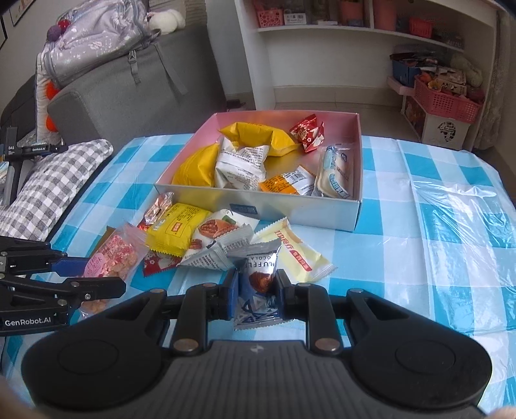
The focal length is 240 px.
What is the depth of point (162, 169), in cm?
38.5
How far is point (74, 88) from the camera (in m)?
0.36
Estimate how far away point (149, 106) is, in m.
0.61
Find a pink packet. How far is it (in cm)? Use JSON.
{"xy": [113, 255], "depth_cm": 16.9}
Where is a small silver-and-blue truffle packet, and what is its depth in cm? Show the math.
Pixel: (258, 280)
Opposite edges: (254, 243), (262, 326)
Size in pixels = √((262 - 254)² + (326 - 243)²) = 83 px
True size ≈ 4.9 cm
Distance from the camera = focal length · true size / size in pixels = 240 · 4.9 / 83 = 14.2 cm
